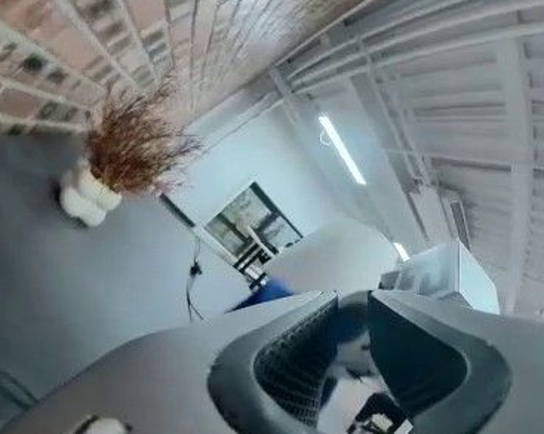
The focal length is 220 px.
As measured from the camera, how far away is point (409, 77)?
5.657 ft

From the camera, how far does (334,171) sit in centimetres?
377.6

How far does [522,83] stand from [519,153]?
2.168ft

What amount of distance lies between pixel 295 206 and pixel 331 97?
2.19 meters

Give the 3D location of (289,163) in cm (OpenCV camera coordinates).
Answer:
(30.3, -97.7, 409.2)

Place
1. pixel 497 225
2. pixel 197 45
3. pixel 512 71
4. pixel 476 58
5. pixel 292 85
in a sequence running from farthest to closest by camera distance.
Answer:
pixel 292 85, pixel 497 225, pixel 476 58, pixel 512 71, pixel 197 45

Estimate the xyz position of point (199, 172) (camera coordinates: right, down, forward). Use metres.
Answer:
(-1.186, -0.681, 3.688)

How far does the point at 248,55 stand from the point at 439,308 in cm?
146.8

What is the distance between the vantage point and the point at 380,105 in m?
2.25

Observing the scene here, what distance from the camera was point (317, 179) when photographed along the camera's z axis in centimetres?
435.0

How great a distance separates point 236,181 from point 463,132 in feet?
11.32

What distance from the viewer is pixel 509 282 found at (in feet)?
7.31

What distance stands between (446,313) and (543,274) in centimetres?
408.4

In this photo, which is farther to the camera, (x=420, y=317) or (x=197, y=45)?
(x=197, y=45)

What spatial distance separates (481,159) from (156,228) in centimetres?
269.9

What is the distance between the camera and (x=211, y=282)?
75.6 centimetres

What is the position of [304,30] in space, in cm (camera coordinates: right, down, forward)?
(13.8, -127.6, 122.1)

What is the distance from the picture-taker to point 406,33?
1.04 metres

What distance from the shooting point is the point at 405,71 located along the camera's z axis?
171.7 cm

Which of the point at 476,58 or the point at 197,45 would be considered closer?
the point at 197,45

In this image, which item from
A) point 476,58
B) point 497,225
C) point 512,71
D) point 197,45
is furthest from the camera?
point 497,225

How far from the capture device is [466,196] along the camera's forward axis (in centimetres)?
218.7

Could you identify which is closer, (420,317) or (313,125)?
(420,317)
